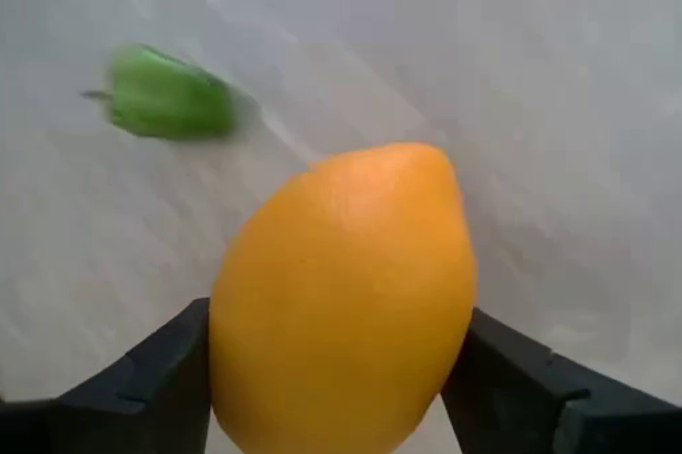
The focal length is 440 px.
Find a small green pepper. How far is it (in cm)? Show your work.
Position in the image: (167, 101)
Edge pixels: (111, 77), (231, 128)
Apparent size = √((231 − 111)² + (128 − 77)²) = 130 px
True size ≈ 3.7 cm
Depth = focal length × true size / apparent size = 440 × 3.7 / 130 = 12.5 cm
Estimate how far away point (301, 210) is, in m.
0.082
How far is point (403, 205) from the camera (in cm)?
7.9
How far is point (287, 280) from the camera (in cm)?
8.0
